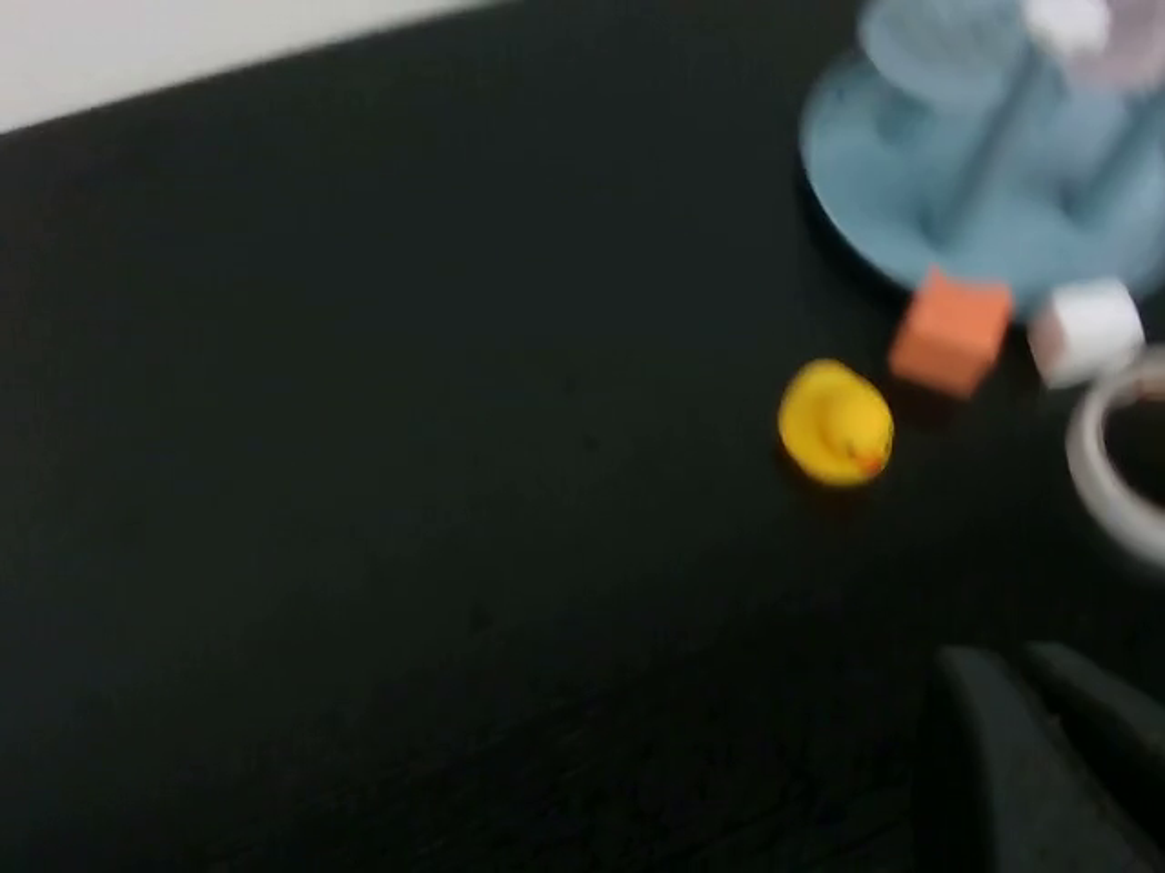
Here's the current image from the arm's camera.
In reality, the duck is 57 mm wide.
